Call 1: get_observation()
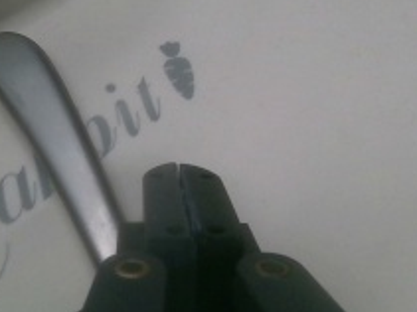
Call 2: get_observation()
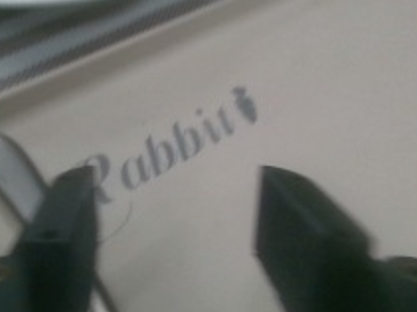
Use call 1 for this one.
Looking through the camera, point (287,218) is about 12.0 cm away.
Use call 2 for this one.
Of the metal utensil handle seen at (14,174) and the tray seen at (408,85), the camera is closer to the metal utensil handle.
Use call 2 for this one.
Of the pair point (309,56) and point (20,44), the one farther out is point (309,56).
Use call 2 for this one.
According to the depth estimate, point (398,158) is 19.2 cm from the camera.
